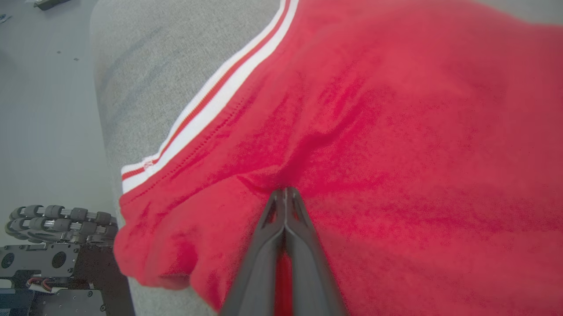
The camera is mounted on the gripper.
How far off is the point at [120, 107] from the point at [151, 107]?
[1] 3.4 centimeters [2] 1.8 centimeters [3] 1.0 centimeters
1
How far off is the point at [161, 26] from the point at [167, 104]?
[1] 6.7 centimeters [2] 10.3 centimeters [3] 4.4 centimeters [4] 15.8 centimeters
2
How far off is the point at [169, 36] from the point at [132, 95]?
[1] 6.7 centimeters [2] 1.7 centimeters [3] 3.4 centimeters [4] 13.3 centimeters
1
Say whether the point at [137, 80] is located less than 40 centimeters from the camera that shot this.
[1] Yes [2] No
1
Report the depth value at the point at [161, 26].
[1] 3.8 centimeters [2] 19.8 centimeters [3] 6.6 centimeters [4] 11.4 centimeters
2
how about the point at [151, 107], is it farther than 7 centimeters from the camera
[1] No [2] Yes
2
